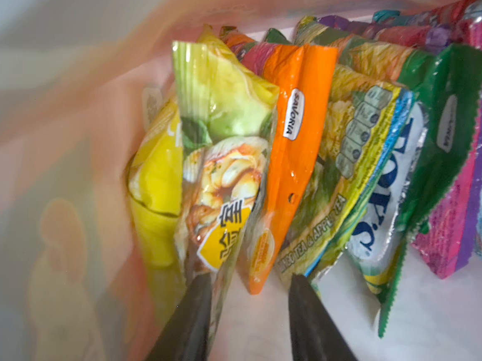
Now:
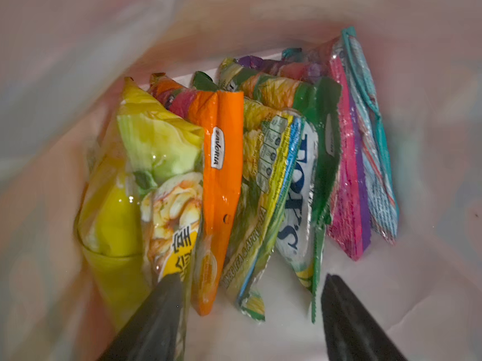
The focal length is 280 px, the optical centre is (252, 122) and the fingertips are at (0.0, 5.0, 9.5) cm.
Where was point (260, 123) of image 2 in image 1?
[351, 93]
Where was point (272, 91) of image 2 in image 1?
[370, 58]
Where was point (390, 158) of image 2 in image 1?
out of view
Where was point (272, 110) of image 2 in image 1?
[370, 80]
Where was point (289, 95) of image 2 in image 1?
[395, 65]
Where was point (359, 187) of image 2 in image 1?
[469, 197]
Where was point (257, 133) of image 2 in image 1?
[345, 106]
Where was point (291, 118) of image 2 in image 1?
[398, 91]
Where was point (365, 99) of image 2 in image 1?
out of view
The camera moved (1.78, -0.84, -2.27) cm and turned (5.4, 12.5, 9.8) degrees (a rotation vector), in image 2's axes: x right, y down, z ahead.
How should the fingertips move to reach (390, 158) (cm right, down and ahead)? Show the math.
Match in image 1: out of view, so can't triangulate
Depth ≈ 20.0 cm
Right of the camera ≈ 9.9 cm
Down from the camera ≈ 2.4 cm
Offset = (right, down, depth) − fingertips = (9.9, 2.4, 20.0) − (0.0, 5.0, 9.5) = (9.9, -2.6, 10.5) cm
Between the fingers? no
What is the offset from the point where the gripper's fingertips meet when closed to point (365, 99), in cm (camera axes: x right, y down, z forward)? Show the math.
Match in image 1: out of view, so can't triangulate
Depth ≈ 17.5 cm
Right of the camera = (x − centre x) × depth ÷ focal length = (365 − 252) × 17.5 ÷ 280 = 7.1 cm
Down from the camera = (y − centre y) × depth ÷ focal length = (99 − 122) × 17.5 ÷ 280 = -1.4 cm
Offset = (right, down, depth) − fingertips = (7.1, -1.4, 17.5) − (0.0, 5.0, 9.5) = (7.1, -6.4, 8.0) cm
Between the fingers? no
